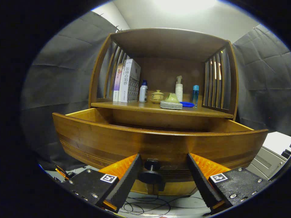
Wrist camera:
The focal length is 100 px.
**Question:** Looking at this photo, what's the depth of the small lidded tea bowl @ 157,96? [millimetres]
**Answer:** 517

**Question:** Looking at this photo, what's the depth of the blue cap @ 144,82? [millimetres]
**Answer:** 522

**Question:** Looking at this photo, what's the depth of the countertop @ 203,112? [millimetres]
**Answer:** 278

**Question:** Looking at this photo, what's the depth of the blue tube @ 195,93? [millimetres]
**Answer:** 500

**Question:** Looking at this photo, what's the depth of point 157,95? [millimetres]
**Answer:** 516

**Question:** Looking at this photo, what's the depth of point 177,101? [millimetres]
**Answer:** 314

